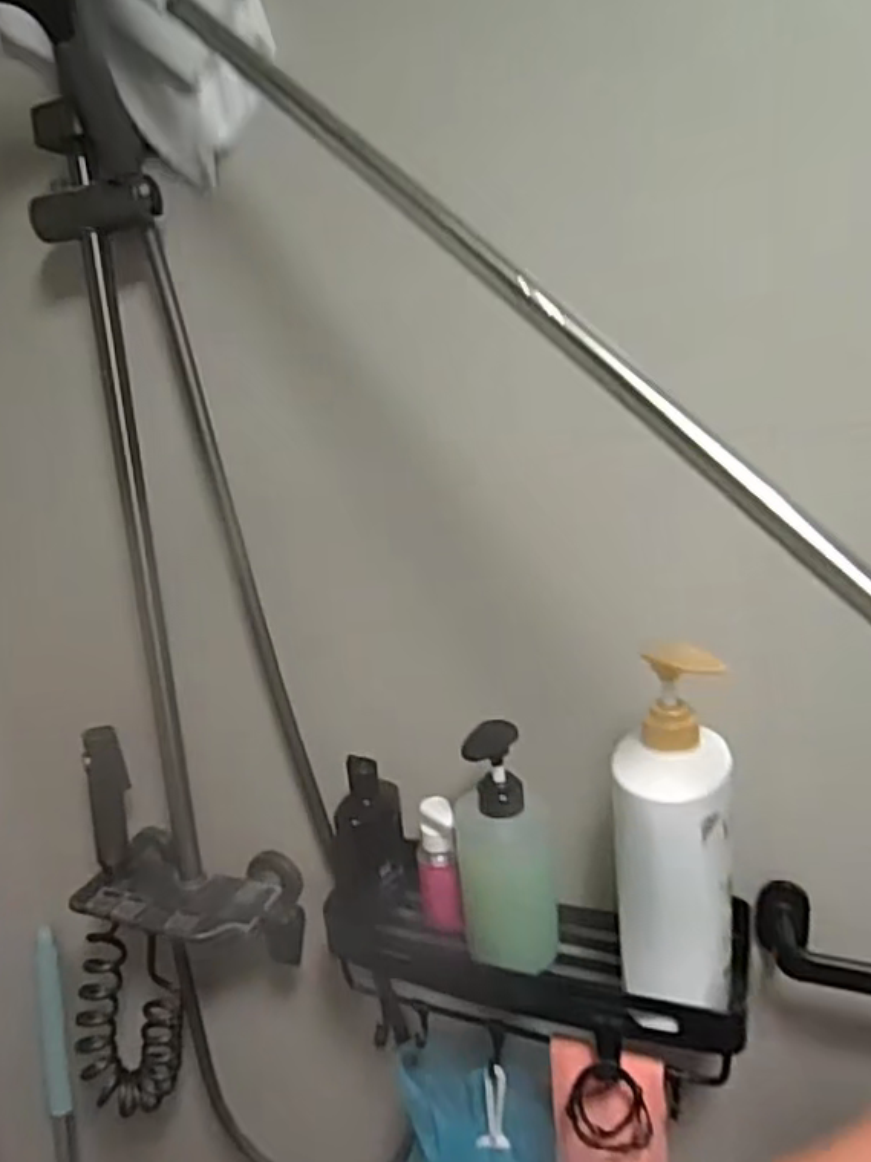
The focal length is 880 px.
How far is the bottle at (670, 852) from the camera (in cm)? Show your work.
Edge pixels: (672, 645), (670, 1003)
Physical size ≈ 23.9 cm
Apparent size = √((672 − 670)² + (1003 − 645)²) = 358 px
Depth = focal length × physical size ÷ apparent size = 880 × 23.9 ÷ 358 = 58.7 cm
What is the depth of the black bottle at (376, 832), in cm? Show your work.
Edge pixels: (362, 756), (372, 893)
Physical size ≈ 11.8 cm
Apparent size = √((372 − 362)² + (893 − 756)²) = 137 px
Depth = focal length × physical size ÷ apparent size = 880 × 11.8 ÷ 137 = 75.8 cm
